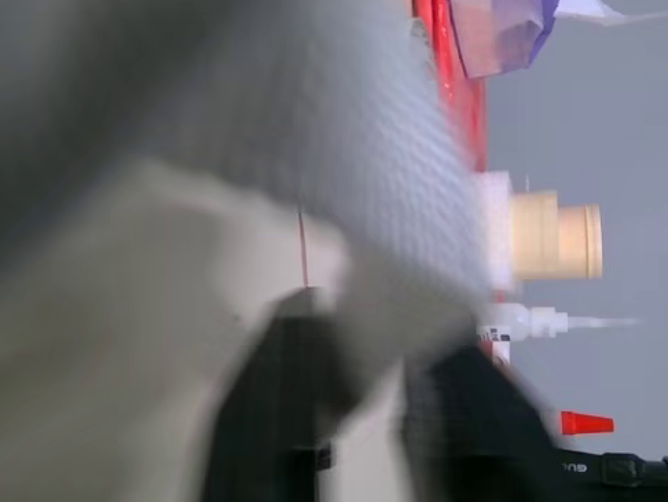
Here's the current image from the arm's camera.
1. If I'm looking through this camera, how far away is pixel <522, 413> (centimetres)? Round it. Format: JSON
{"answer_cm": 7}
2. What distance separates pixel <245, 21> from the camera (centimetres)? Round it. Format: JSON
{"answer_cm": 11}
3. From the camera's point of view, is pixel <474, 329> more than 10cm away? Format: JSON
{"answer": false}
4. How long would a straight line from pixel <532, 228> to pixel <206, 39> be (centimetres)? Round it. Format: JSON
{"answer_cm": 35}
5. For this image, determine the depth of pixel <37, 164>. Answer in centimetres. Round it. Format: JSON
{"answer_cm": 10}
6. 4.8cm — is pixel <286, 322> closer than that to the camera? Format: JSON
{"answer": false}
